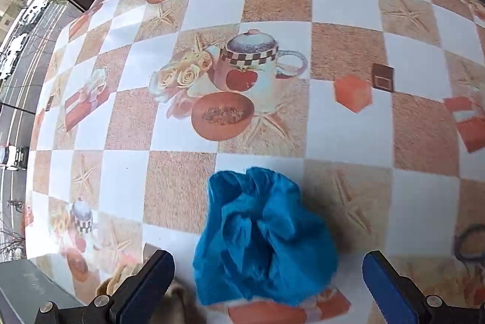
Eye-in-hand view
> What's the actual width across the blue cloth seen at (262, 244)?
(A) 7.3 centimetres
(B) 17.3 centimetres
(C) 11.3 centimetres
A
> What's the camera depth reading for the blue cloth seen at (262, 244)?
(A) 11.8 centimetres
(B) 21.5 centimetres
A
